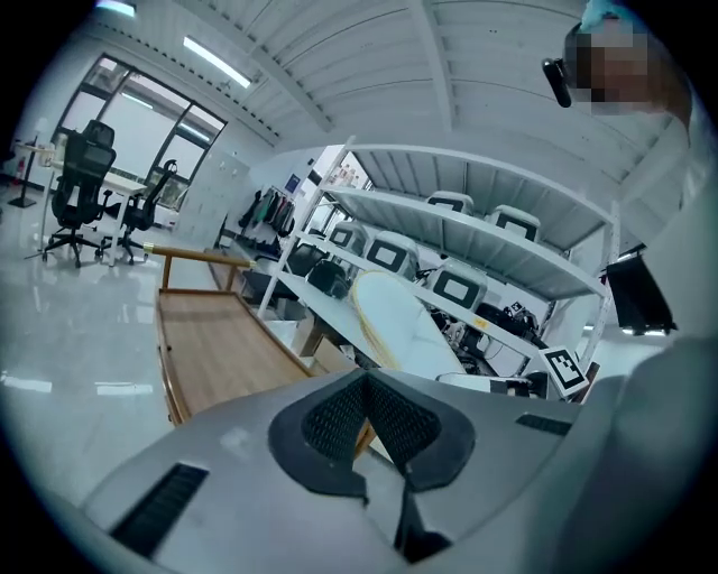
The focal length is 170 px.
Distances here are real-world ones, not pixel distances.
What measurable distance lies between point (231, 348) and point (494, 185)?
4.966ft

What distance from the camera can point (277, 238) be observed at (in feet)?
14.174

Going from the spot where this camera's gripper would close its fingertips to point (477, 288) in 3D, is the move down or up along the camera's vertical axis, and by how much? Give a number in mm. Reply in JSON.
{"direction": "up", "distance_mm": 45}

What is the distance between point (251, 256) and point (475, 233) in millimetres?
3531

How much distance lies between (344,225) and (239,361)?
123.9 cm

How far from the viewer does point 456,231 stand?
92.5cm

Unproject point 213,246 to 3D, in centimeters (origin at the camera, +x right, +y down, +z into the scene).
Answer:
(-307.5, -84.8, 278.4)

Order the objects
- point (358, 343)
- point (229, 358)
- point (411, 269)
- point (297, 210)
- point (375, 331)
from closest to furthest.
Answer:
point (375, 331) < point (229, 358) < point (358, 343) < point (411, 269) < point (297, 210)

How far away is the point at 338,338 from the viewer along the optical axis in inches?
45.87

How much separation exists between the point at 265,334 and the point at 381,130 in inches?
103.21

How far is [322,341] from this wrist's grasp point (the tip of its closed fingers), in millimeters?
1000

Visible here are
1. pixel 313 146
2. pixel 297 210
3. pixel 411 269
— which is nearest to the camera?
pixel 411 269

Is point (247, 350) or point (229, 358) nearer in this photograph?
point (229, 358)

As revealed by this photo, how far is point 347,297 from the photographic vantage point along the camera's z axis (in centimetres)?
157.8

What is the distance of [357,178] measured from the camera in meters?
1.296

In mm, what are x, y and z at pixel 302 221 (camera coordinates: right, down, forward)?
(-490, -530, 1273)

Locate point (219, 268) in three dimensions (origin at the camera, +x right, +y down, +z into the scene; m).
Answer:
(-2.064, -0.269, 2.007)

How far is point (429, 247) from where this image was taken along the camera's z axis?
4.492 feet

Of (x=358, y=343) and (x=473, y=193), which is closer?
(x=358, y=343)

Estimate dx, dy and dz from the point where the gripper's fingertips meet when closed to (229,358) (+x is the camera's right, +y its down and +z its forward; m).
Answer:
(-0.315, 0.110, 0.205)

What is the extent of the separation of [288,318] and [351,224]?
4.572ft

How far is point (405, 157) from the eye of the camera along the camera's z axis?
105.5cm

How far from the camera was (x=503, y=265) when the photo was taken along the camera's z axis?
0.949 meters

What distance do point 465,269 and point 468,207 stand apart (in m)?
0.378

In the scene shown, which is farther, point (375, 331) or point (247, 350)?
point (247, 350)

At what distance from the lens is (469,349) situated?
4236 millimetres

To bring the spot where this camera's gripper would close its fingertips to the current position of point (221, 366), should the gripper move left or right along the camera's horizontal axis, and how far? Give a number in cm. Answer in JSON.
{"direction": "left", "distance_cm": 31.3}
